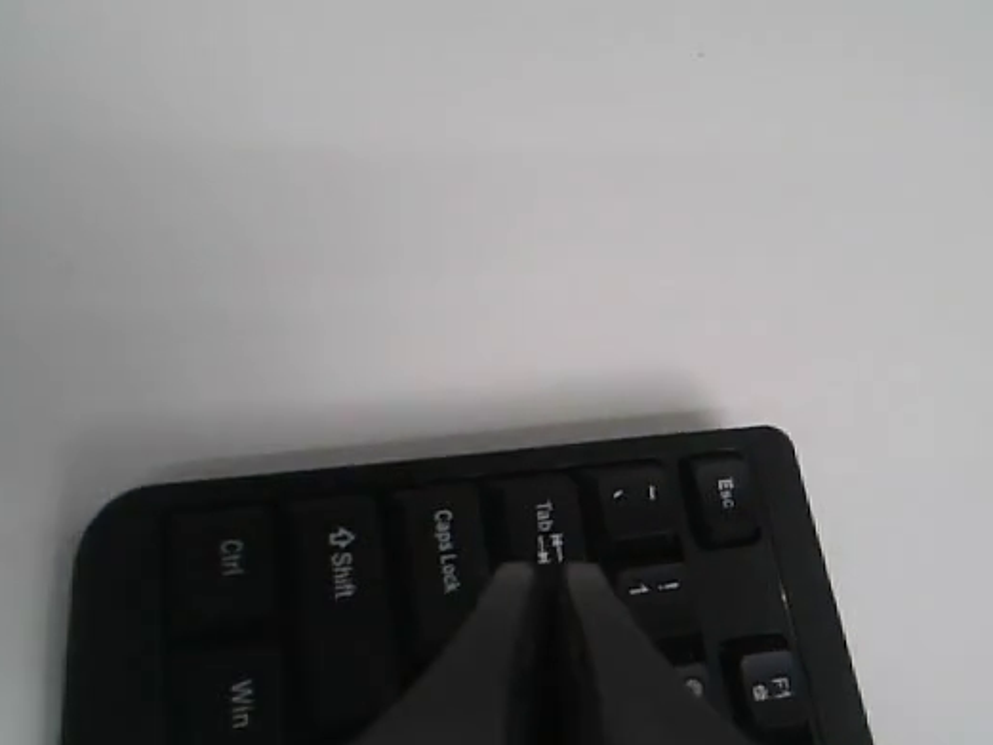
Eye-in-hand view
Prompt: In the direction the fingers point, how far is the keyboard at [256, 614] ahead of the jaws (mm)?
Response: 39 mm.

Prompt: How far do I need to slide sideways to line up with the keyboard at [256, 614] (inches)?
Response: Left by 1.9 in.

